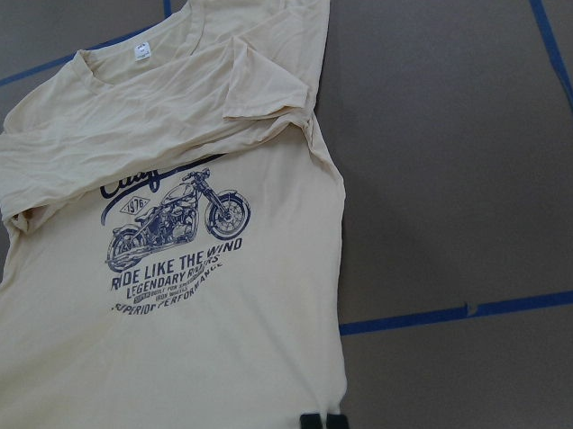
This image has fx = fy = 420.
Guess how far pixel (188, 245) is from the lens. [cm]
About 44.4 centimetres.

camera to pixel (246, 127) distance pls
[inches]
About 18.0 inches.

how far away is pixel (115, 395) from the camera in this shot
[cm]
About 41.4 centimetres.

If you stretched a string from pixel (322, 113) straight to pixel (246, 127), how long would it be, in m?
About 0.085 metres.

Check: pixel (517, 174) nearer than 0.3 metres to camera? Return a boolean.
False

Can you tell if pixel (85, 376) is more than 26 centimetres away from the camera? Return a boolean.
True

